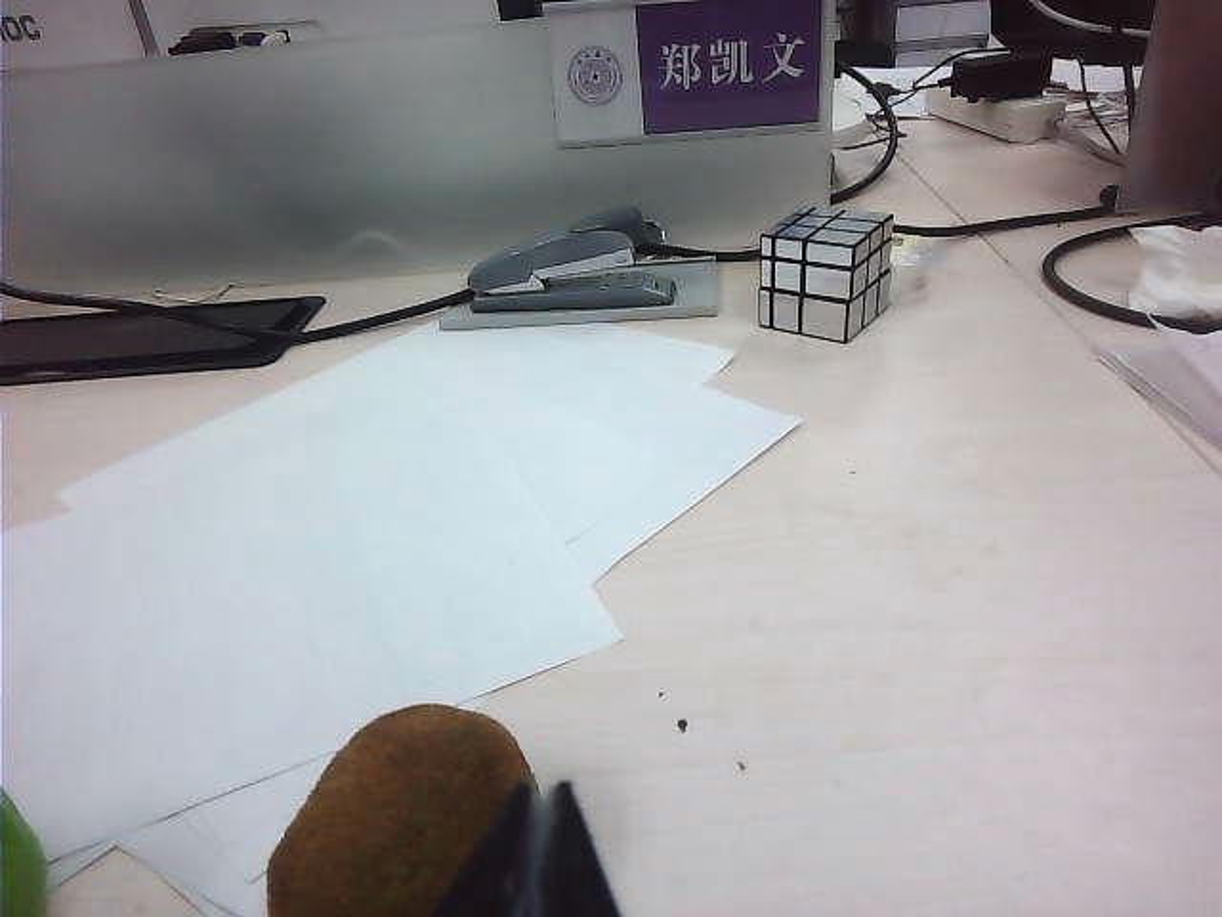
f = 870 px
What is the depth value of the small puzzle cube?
477 mm
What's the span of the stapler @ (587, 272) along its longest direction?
167 mm
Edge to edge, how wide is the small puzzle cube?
76 mm
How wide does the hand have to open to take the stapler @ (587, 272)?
61 mm
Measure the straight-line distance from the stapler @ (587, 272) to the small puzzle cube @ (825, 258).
159 mm
